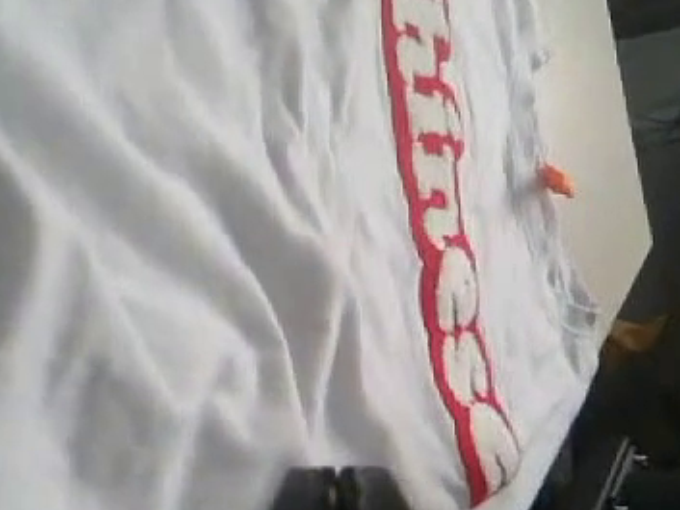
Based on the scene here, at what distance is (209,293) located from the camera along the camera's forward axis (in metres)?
0.263

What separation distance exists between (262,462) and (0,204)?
0.119 meters

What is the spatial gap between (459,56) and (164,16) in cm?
24.5

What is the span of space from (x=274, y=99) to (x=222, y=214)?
5.3 centimetres

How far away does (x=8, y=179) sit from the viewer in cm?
18.0

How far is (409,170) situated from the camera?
400 mm

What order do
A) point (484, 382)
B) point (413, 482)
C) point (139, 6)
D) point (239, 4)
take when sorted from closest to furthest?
point (139, 6) → point (239, 4) → point (413, 482) → point (484, 382)

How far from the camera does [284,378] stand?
28.3cm

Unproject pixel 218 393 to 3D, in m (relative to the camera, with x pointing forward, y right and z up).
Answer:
(0.254, -0.033, -0.037)

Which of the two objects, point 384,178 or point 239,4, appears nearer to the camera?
point 239,4

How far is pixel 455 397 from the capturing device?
406 mm

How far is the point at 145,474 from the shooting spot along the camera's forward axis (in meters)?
0.221

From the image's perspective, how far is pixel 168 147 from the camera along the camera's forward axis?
25.7cm

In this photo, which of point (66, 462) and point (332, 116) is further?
point (332, 116)

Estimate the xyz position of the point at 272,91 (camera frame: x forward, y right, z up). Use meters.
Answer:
(0.310, -0.022, 0.053)

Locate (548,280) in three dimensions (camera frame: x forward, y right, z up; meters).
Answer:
(0.564, 0.123, -0.015)

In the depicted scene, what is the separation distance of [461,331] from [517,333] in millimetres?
77

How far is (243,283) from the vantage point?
0.909 ft

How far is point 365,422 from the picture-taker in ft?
1.068

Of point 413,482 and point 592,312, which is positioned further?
point 592,312

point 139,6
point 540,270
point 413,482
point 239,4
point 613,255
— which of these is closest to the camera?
point 139,6

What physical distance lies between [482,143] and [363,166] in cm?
14.8

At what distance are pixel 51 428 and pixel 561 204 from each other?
1.575 feet
